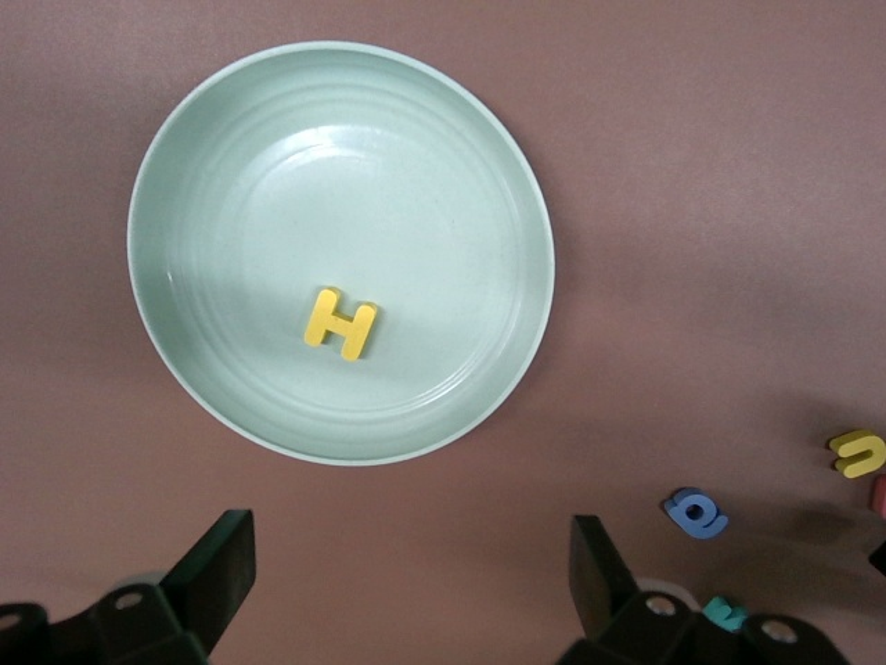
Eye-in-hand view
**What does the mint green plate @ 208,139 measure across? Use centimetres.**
19.6 cm

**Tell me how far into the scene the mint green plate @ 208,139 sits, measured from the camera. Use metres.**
0.245 m

